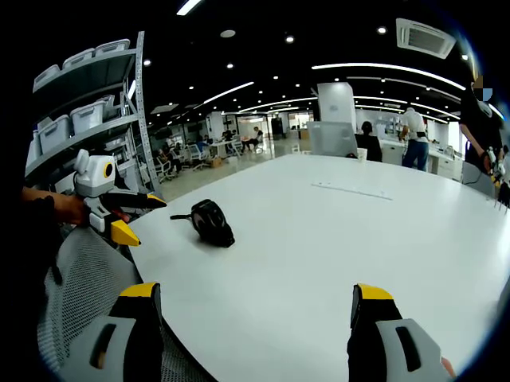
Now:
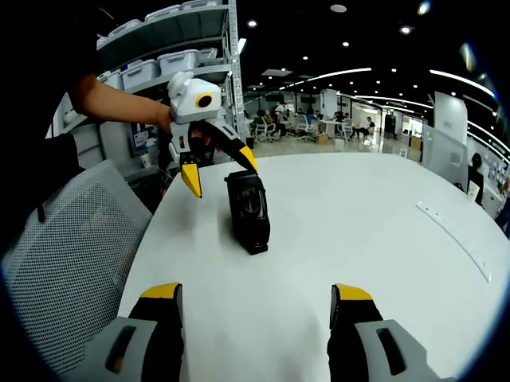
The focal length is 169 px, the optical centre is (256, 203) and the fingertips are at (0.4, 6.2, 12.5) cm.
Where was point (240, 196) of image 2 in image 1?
[204, 218]
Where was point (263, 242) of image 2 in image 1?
[231, 237]
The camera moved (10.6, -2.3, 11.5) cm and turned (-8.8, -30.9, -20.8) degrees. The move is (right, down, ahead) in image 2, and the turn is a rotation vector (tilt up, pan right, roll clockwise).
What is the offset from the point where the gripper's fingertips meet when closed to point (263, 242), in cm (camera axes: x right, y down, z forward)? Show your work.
Match in image 1: (231, 237)
Lens distortion: small
Corrected for the turn = (231, 237) rotated by (8.8, 30.9, 20.8) degrees = (317, 217)
Shift in x = 317 - 263 = 54 px
Pixels from centre = 317 - 256 = 61 px
Depth = (focal length * move right - pixels from centre * move ahead) / shift = (169 * 10.6 - 61 * 11.5) / 54 = (1791.4 - 701.5) / 54 = 1089.9 / 54 = 20.2 cm
Right of the camera = (x - centre x) * depth / focal length = (263 - 256) * 20.2 / 169 = 0.8 cm
Down from the camera = (y - centre y) * depth / focal length = (242 - 203) * 20.2 / 169 = 4.7 cm
From the fingertips = (right, down, depth) - fingertips = (0.8, 4.7, 20.2) - (0.4, 6.2, 12.5) = (0.4, -1.5, 7.7) cm
Would closing now pinch that exact spot? no
